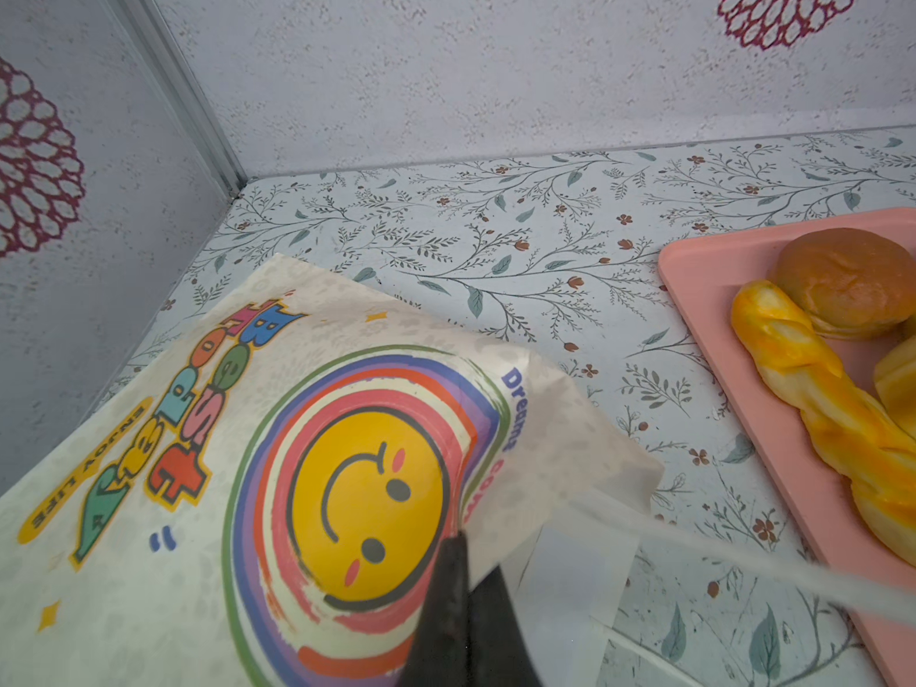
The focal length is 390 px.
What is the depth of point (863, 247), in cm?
29.5
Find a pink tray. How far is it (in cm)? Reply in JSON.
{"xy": [705, 266], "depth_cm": 36.8}
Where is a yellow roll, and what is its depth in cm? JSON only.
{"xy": [911, 504], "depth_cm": 21.2}
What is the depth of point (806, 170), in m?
0.444
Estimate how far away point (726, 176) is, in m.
0.452
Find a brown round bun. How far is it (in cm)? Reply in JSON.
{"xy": [849, 276], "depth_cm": 28.9}
